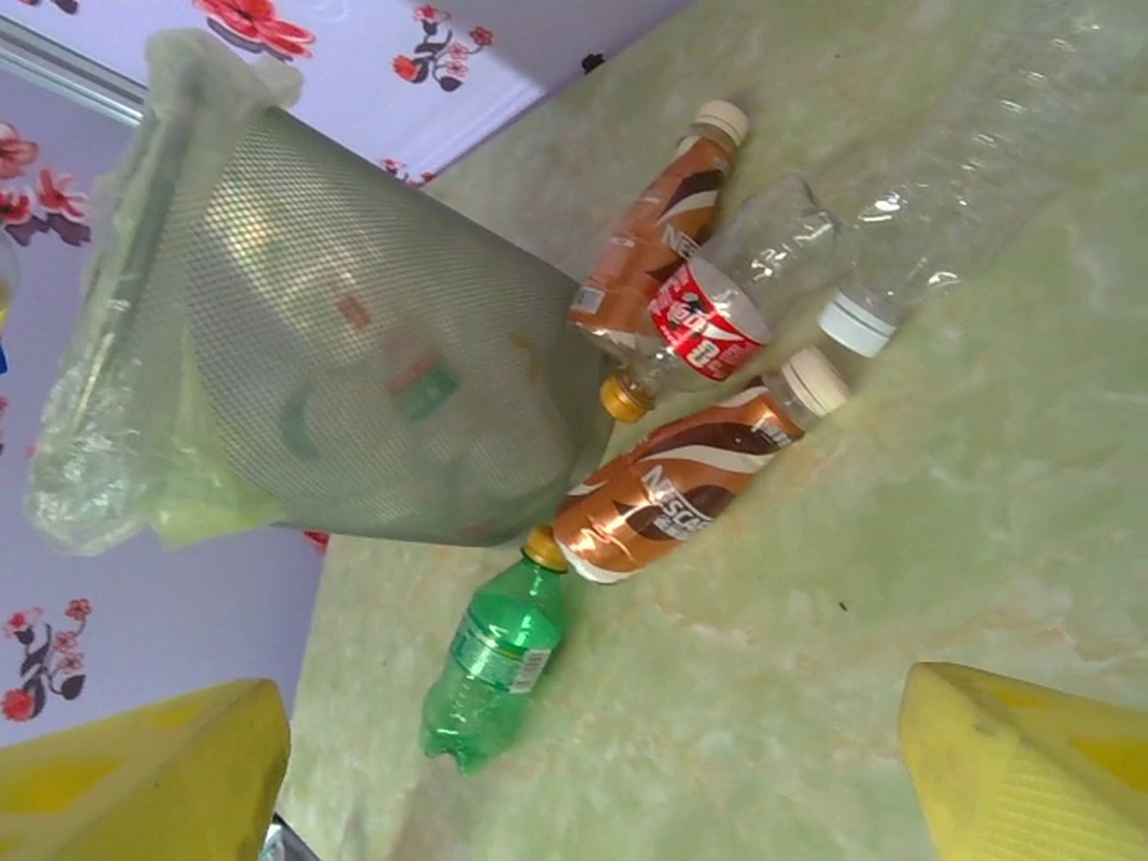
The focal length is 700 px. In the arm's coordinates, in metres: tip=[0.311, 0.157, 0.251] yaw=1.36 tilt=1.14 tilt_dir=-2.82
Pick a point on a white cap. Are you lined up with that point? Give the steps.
White cap: at (858, 325)
Spot straight below the gripper: (1113, 737)
Offset right in the image ~ -0.037 m
Offset up in the image ~ 0.173 m
Image right, in the arm's axes = (cos(yaw), sin(yaw)) = (cos(1.36), sin(1.36)) = (0.209, 0.978)
Image up, in the arm's axes = (-sin(yaw), cos(yaw)) = (-0.978, 0.209)
Move = offset right * image right + offset up * image up = -0.037 * (0.209, 0.978) + 0.173 * (-0.978, 0.209) = (-0.177, 0.000) m
Target = tip + move = (0.311, 0.157) + (-0.177, 0.000) = (0.134, 0.157) m
Distance to move = sqrt((-0.177)**2 + 0.000**2) = 0.177 m
Lined up (within 0.02 m)? 0.177 >= 0.02, so no
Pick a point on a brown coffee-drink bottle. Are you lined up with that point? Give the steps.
Brown coffee-drink bottle: at (673, 494)
Spot straight below the gripper: (1113, 737)
Offset right in the image ~ -0.137 m
Offset up in the image ~ 0.117 m
Image right, in the arm's axes = (cos(yaw), sin(yaw)) = (cos(1.36), sin(1.36)) = (0.209, 0.978)
Image up, in the arm's axes = (-sin(yaw), cos(yaw)) = (-0.978, 0.209)
Move = offset right * image right + offset up * image up = -0.137 * (0.209, 0.978) + 0.117 * (-0.978, 0.209) = (-0.143, -0.110) m
Target = tip + move = (0.311, 0.157) + (-0.143, -0.110) = (0.168, 0.047) m
Distance to move = sqrt((-0.143)**2 + (-0.110)**2) = 0.180 m
Lined up (within 0.02 m)? 0.180 >= 0.02, so no
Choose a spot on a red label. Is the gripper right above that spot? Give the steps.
Red label: at (709, 314)
Spot straight below the gripper: (1113, 737)
Offset right in the image ~ -0.097 m
Offset up in the image ~ 0.198 m
Image right, in the arm's axes = (cos(yaw), sin(yaw)) = (cos(1.36), sin(1.36)) = (0.209, 0.978)
Image up, in the arm's axes = (-sin(yaw), cos(yaw)) = (-0.978, 0.209)
Move = offset right * image right + offset up * image up = -0.097 * (0.209, 0.978) + 0.198 * (-0.978, 0.209) = (-0.214, -0.053) m
Target = tip + move = (0.311, 0.157) + (-0.214, -0.053) = (0.097, 0.104) m
Distance to move = sqrt((-0.214)**2 + (-0.053)**2) = 0.220 m
Lined up (within 0.02 m)? 0.220 >= 0.02, so no
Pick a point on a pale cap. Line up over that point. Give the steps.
Pale cap: at (721, 122)
Spot straight below the gripper: (1113, 737)
Offset right in the image ~ -0.087 m
Offset up in the image ~ 0.346 m
Image right, in the arm's axes = (cos(yaw), sin(yaw)) = (cos(1.36), sin(1.36)) = (0.209, 0.978)
Image up, in the arm's axes = (-sin(yaw), cos(yaw)) = (-0.978, 0.209)
Move = offset right * image right + offset up * image up = -0.087 * (0.209, 0.978) + 0.346 * (-0.978, 0.209) = (-0.357, -0.013) m
Target = tip + move = (0.311, 0.157) + (-0.357, -0.013) = (-0.046, 0.144) m
Distance to move = sqrt((-0.357)**2 + (-0.013)**2) = 0.357 m
Lined up to begin with (within 0.02 m)? 0.357 >= 0.02, so no
